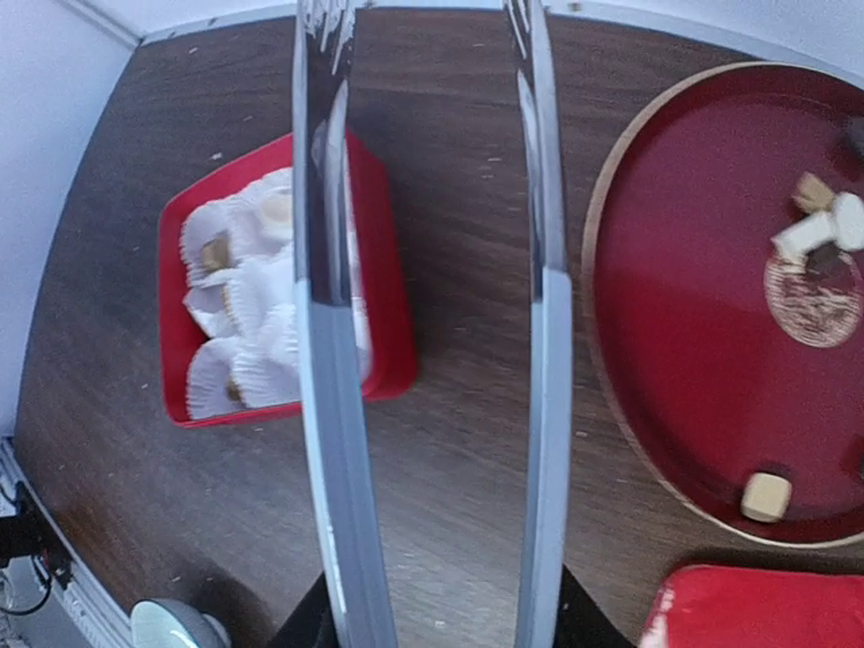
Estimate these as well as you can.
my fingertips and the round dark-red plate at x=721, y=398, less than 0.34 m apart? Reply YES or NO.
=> YES.
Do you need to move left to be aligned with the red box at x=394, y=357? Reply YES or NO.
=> YES.
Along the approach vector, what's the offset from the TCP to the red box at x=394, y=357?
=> 169 mm.
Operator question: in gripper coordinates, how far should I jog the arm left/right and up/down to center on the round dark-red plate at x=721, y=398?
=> 161 mm to the right / 45 mm down.
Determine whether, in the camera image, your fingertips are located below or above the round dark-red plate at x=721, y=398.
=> Below.
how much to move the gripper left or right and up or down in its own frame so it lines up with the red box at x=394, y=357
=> 27 mm to the left / 37 mm down.
